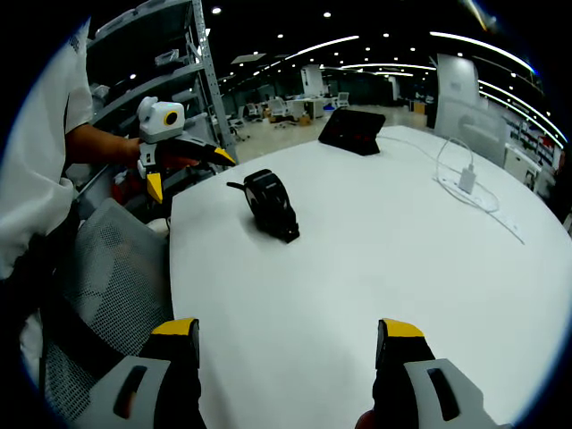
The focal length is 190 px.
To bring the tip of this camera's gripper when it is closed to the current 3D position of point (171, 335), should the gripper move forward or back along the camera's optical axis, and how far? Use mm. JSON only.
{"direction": "back", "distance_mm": 49}

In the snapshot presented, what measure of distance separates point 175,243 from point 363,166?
0.449 m

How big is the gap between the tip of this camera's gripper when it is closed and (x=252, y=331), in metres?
0.085

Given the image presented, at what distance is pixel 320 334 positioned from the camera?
0.168 m

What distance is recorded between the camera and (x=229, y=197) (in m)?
0.413

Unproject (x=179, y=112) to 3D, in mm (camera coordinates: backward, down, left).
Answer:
(-230, -190, 181)

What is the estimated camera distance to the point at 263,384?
0.437ft

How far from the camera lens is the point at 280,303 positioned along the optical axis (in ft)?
0.660

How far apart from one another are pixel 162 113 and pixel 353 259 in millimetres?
357

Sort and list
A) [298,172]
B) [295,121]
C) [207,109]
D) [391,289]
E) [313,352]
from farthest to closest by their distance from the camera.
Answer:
[295,121] → [207,109] → [298,172] → [391,289] → [313,352]

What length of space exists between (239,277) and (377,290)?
173 millimetres

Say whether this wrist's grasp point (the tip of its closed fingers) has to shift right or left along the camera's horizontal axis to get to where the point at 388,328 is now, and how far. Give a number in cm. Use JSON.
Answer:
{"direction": "right", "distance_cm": 5.4}

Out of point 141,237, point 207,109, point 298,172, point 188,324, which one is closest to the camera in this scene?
point 188,324

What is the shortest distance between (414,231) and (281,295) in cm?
21.8

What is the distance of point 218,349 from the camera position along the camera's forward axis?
16.4 centimetres

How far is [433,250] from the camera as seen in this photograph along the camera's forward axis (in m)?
0.214

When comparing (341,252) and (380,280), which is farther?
(341,252)

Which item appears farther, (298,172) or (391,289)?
(298,172)

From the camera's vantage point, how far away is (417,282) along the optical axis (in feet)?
0.612

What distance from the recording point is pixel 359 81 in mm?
4179

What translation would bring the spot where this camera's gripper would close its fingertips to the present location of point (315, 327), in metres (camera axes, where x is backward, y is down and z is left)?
(-0.049, 0.042, -0.023)

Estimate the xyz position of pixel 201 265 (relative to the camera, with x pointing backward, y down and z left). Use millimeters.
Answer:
(-259, 58, 131)

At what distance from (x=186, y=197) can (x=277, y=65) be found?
6.197 meters

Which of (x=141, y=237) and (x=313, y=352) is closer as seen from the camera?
(x=313, y=352)

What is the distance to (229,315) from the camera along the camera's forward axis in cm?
19.4

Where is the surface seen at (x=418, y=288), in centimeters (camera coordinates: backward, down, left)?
(-18.1, 7.4, -15.7)

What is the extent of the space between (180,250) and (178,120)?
229mm
